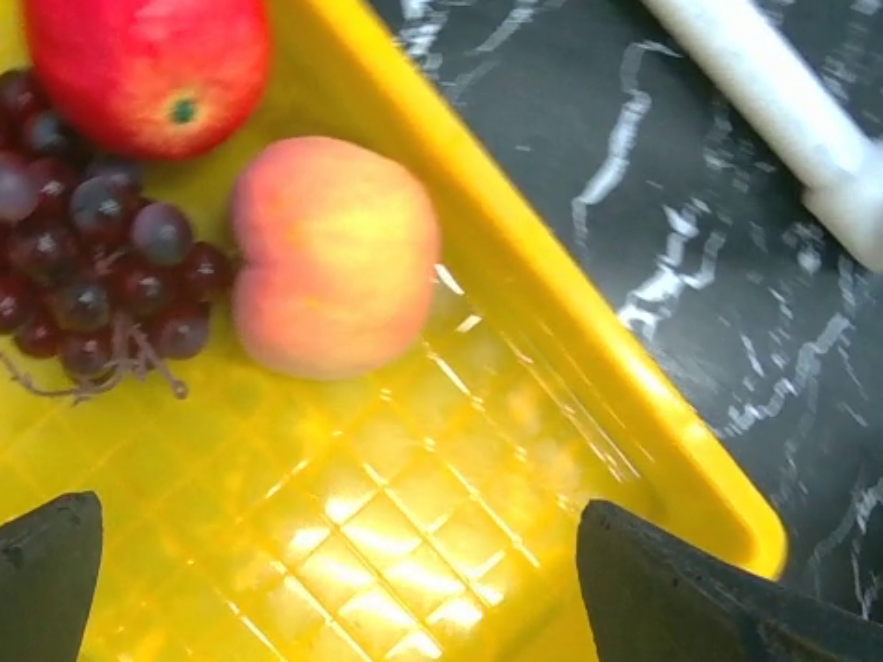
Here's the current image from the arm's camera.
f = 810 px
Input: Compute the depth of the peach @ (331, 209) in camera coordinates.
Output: 24.0 centimeters
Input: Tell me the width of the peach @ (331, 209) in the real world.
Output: 6.2 centimeters
